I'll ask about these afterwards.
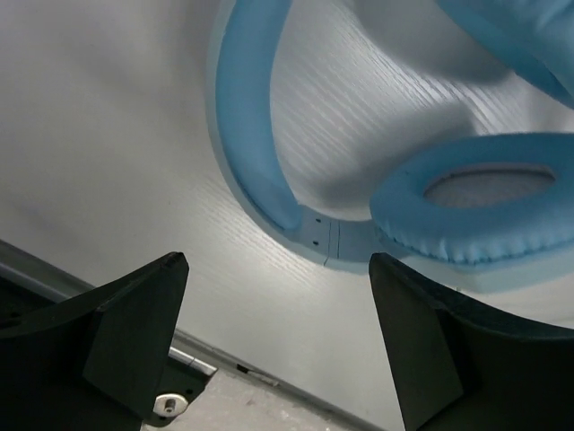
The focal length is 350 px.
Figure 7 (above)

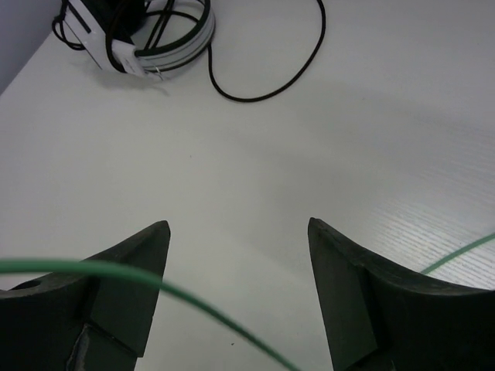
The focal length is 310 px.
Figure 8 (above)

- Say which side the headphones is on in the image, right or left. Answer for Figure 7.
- right
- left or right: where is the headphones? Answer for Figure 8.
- left
